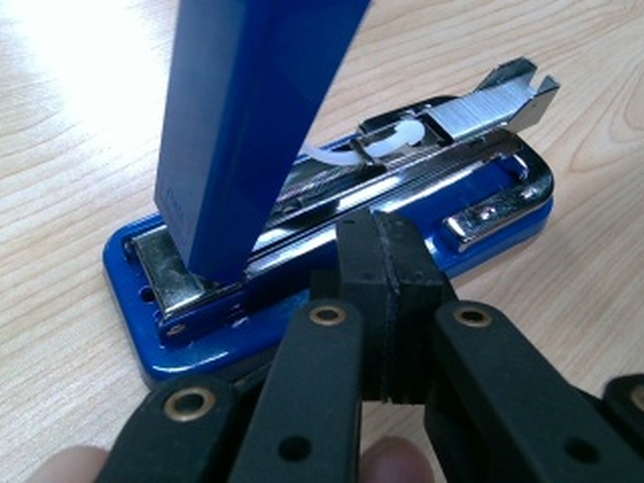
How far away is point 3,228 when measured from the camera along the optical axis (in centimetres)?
12.7

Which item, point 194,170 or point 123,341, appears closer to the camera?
point 194,170

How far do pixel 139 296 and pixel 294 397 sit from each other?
70mm

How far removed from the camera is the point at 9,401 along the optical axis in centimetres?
10.1

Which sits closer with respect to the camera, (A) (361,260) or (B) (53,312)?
(A) (361,260)

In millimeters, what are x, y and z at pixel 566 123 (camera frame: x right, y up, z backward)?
(101, 49, -178)

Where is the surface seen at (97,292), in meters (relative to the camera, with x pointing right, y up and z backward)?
(-0.060, -0.014, -0.118)

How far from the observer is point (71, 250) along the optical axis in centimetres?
12.5

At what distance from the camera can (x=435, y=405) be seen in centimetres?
6.9

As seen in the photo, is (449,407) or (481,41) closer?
(449,407)

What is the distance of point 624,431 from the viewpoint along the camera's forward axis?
51 mm

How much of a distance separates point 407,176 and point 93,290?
0.293 feet

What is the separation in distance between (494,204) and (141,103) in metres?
0.128

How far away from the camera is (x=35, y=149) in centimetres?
14.5

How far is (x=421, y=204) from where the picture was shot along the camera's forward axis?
11.9 centimetres

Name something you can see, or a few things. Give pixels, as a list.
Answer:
- stapler [325,264]

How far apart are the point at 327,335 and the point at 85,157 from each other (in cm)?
12.2

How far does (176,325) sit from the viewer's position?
9.7 cm
